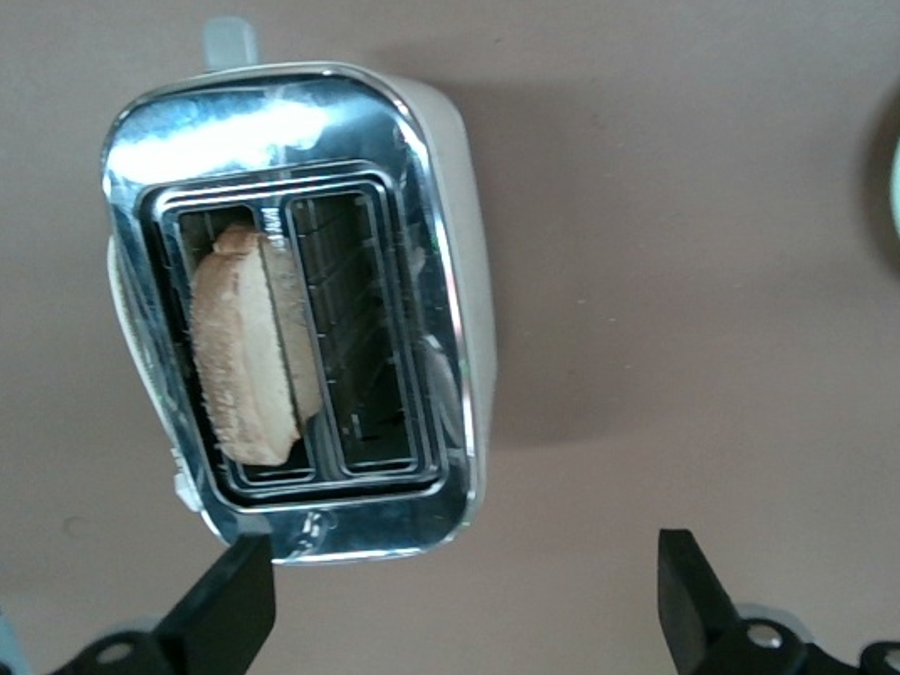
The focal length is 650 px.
The up/down offset of the toaster at [334, 167] from the tool axis, in the gripper's frame, is 0.11 meters up.
The axial distance from the jaws to the toaster at [334, 167] is 0.12 meters.
The horizontal offset in the image from the tool tip to the bread slice at [257, 370] is 0.09 meters to the left.
The off-center distance of the toaster at [334, 167] from the gripper centerline is 0.06 meters to the left.
The distance between the camera and the bread slice at [257, 370] comes out to 0.27 meters.
Pointing the TCP at the bread slice at [257, 370] means moving it in the image up.
